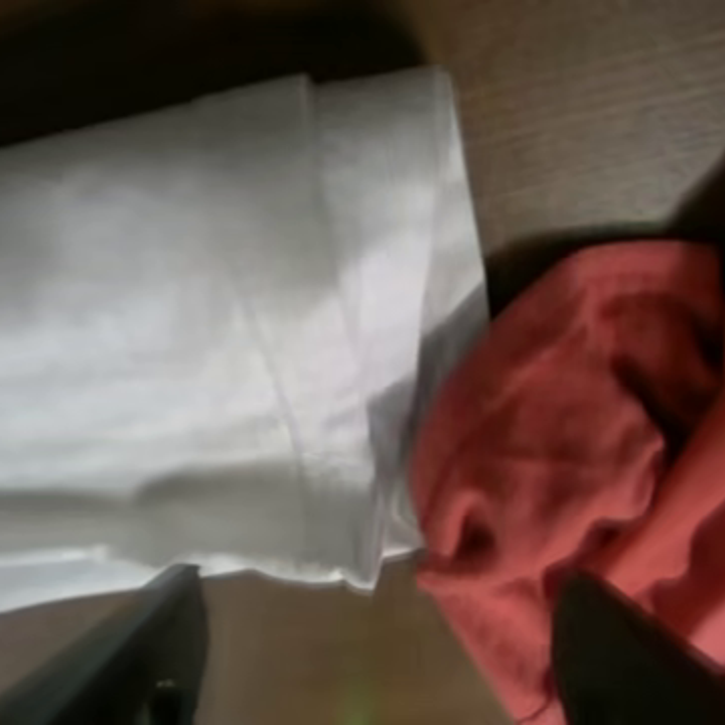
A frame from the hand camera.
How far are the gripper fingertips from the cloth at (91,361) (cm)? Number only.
7.8
